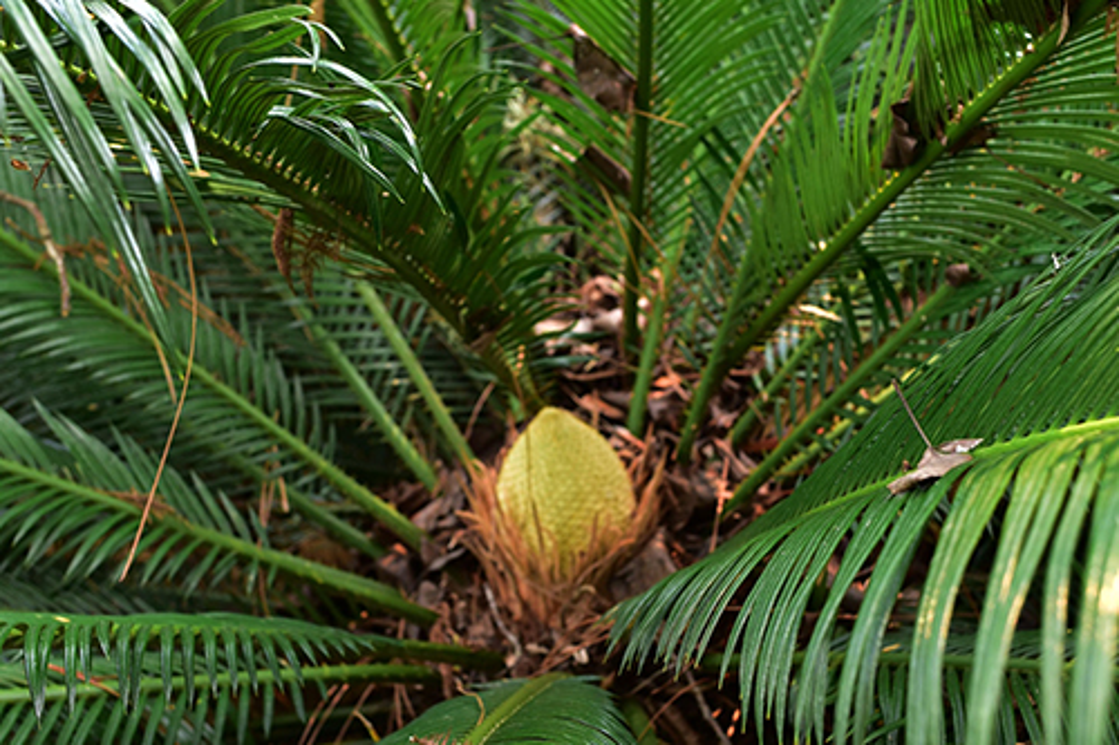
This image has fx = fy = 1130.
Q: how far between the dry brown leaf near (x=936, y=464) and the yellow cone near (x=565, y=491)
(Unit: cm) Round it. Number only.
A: 67
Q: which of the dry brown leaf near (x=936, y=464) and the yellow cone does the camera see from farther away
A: yellow cone
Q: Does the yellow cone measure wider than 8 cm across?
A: yes
